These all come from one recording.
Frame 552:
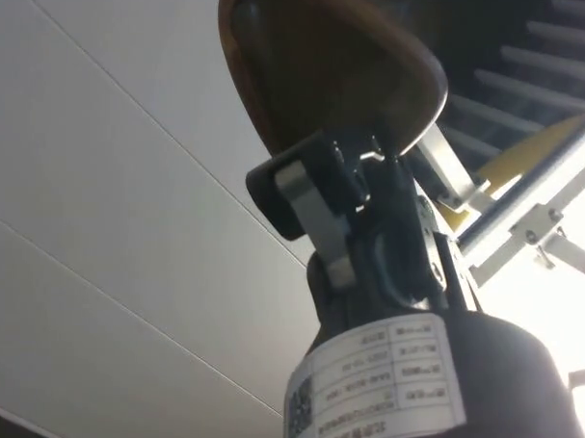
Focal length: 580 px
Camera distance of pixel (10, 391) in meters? 1.45 meters.
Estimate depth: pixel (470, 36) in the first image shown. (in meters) 3.25 meters.
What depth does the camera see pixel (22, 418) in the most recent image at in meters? 1.50 meters.
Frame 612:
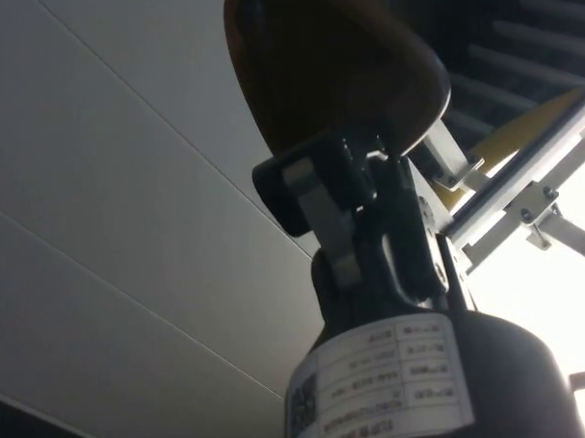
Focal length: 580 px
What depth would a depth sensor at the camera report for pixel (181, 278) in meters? 1.55 meters.
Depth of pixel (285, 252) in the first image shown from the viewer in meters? 1.63 meters.
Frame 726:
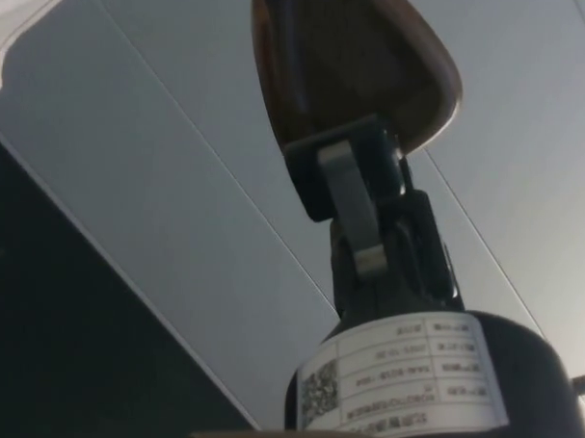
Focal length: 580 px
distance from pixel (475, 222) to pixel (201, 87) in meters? 0.68 meters.
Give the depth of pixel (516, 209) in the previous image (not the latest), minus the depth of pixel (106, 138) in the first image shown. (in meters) 0.35 meters.
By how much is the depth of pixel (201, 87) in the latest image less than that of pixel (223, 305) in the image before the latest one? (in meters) 0.38 meters.
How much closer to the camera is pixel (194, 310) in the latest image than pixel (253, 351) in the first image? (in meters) 0.22 meters.
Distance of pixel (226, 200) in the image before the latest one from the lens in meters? 1.51 meters.
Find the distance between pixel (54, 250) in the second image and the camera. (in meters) 1.38 meters.
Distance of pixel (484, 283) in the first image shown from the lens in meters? 1.65 meters.
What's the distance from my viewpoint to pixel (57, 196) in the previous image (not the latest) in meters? 1.33 meters.
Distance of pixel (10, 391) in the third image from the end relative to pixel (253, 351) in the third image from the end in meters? 0.64 meters.
